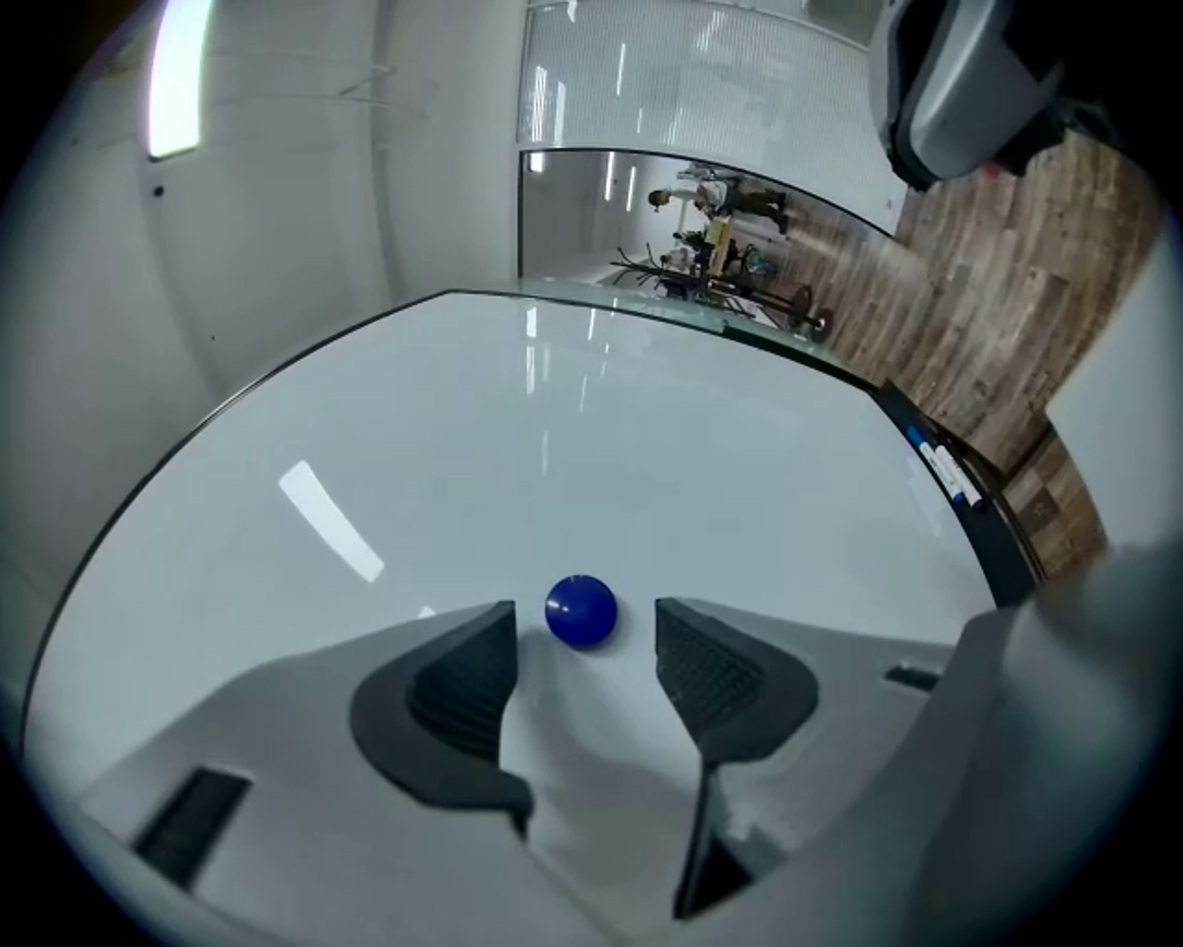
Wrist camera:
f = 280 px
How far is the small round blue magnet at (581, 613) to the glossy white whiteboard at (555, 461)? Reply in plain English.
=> Best guess: 0.103 m.
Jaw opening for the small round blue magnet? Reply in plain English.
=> About 0.030 m, judging by the image.
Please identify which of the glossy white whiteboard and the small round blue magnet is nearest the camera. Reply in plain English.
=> I'd say the small round blue magnet.
